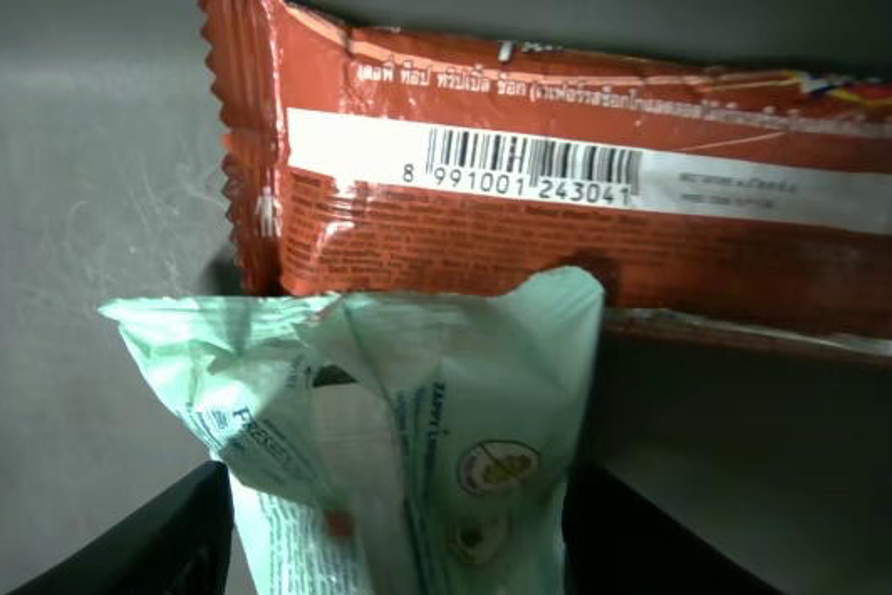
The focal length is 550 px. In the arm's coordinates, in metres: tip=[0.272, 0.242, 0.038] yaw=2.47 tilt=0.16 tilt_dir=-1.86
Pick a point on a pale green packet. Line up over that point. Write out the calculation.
Pale green packet: pixel (430, 446)
Where the gripper would land: (389, 495)
Offset right in the picture ≈ 0.006 m
Offset up in the picture ≈ 0.019 m
Picture right, in the arm's axes = (cos(yaw), sin(yaw)) = (cos(2.47), sin(2.47)) = (-0.783, 0.622)
Picture up, in the arm's axes = (-sin(yaw), cos(yaw)) = (-0.622, -0.783)
Move = offset right × picture right + offset up × picture up = 0.006 × (-0.783, 0.622) + 0.019 × (-0.622, -0.783) = (-0.017, -0.011) m
Goal = tip + move = (0.272, 0.242) + (-0.017, -0.011) = (0.255, 0.231) m
Length of the move = √((-0.017)² + (-0.011)²) = 0.02025 m
Lined up before the move (within 0.02 m)? 0.02025 ≥ 0.02, so no
